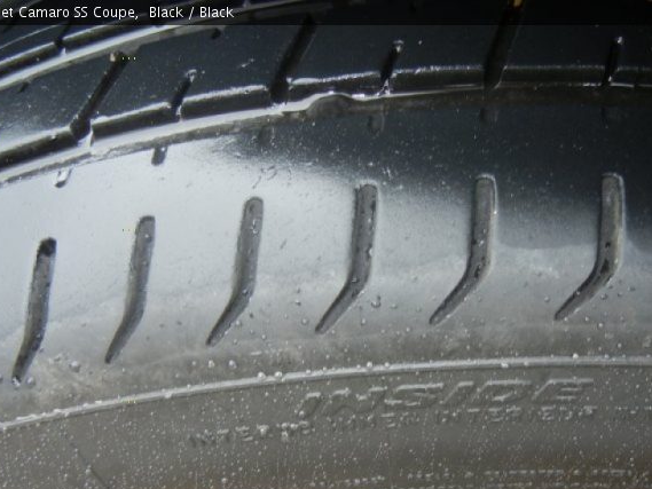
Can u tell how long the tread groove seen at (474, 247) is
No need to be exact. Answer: 40mm
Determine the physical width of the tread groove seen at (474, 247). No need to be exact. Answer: 5mm
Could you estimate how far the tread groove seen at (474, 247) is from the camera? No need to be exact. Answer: 431mm
